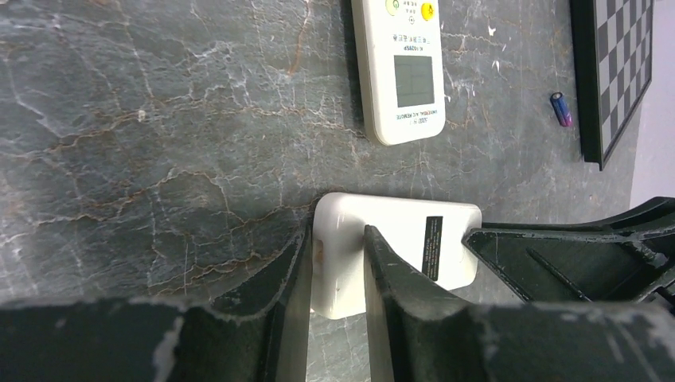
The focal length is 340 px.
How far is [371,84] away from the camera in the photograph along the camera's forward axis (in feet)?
0.487

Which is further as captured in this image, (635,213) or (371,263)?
(635,213)

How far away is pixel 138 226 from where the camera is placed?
0.110 meters

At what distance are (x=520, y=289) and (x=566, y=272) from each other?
1.04 inches

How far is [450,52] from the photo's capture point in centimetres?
21.6

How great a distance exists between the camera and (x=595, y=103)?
1.229 ft

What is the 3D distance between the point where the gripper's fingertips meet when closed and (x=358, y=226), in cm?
1.1

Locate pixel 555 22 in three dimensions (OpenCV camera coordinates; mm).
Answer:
(205, -163, 327)

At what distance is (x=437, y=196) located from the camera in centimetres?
21.8

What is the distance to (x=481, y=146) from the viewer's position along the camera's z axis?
0.823 ft

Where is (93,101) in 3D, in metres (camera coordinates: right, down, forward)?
(-0.073, -0.026, 0.100)

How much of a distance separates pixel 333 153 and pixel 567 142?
1.095ft

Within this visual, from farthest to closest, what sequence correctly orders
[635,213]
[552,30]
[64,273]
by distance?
[552,30]
[635,213]
[64,273]

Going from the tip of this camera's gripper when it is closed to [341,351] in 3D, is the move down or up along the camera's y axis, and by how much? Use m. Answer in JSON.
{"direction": "down", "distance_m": 0.063}

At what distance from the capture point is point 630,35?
43.7 cm

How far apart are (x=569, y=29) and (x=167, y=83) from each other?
401 mm

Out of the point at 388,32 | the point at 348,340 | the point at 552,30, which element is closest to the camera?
the point at 388,32

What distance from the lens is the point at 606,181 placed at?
0.513 metres

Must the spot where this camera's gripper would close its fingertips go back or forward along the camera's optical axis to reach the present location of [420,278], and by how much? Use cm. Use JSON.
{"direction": "back", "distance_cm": 5.9}

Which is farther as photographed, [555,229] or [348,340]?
[555,229]

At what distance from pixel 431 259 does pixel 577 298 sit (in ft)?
0.277

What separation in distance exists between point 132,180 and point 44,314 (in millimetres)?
85

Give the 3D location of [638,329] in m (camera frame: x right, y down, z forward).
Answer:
(0.028, 0.013, 0.032)

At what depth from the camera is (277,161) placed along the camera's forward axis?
0.141 metres

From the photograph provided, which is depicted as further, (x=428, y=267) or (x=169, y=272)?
(x=428, y=267)

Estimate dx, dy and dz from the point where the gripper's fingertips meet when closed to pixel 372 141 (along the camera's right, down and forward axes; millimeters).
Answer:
(16, -42, 10)
